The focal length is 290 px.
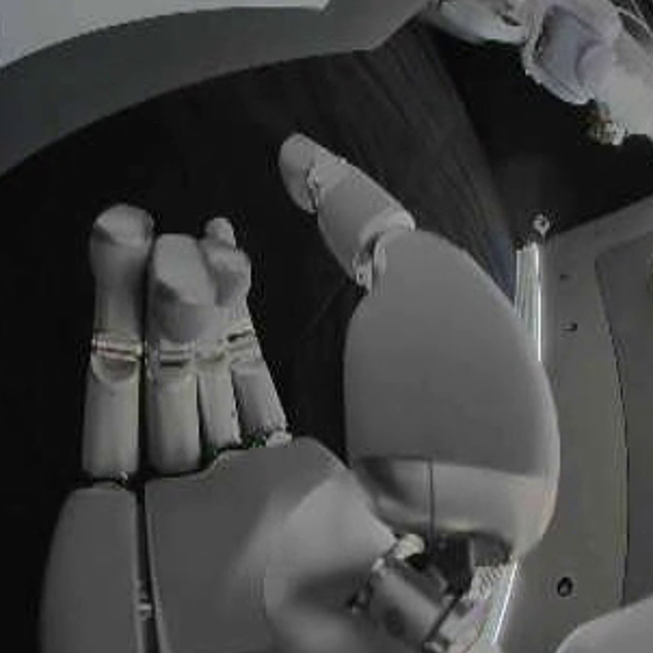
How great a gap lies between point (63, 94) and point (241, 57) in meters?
0.240

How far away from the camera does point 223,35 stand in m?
0.245

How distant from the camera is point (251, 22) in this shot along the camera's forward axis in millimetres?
256

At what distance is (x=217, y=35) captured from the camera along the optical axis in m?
0.236

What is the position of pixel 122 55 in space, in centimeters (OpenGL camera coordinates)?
(-17.3, 18.2, -16.3)

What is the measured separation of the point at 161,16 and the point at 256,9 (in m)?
0.127

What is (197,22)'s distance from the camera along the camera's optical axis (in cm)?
19.8

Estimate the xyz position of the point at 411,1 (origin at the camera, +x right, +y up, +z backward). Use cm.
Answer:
(21.8, 58.2, -48.6)

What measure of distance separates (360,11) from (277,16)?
0.232 m

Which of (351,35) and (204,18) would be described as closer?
(204,18)

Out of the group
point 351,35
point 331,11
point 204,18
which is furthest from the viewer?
point 351,35

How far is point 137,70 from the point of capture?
0.194 meters

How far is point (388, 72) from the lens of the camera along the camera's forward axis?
1502 mm

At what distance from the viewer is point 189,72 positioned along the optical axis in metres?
0.260

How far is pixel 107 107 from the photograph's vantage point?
0.660ft

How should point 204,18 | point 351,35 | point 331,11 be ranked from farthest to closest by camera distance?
point 351,35 → point 331,11 → point 204,18

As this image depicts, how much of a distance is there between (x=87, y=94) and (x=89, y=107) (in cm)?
1.8

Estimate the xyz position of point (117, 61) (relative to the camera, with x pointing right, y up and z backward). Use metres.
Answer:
(-0.178, 0.179, -0.165)

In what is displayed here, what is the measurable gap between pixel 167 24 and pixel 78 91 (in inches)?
3.68

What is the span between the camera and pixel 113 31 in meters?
0.135

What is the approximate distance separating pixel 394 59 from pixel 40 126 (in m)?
2.055

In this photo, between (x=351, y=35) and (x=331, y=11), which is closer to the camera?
(x=331, y=11)
